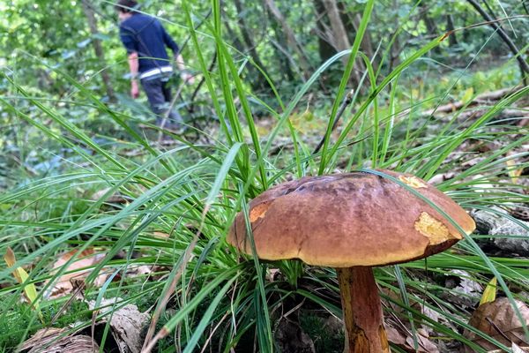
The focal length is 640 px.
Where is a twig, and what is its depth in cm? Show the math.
Pixel: (337, 117)
Opposite edges: (315, 153), (353, 90)
Size in the image = √((353 − 315)² + (153 − 90)²) = 74 px
Physical size ≈ 15.0 cm
Distance = focal length × physical size / size in the image = 640 × 15.0 / 74 = 129.7 cm
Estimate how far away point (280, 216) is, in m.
0.858
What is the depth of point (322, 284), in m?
1.059
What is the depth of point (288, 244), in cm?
83.2
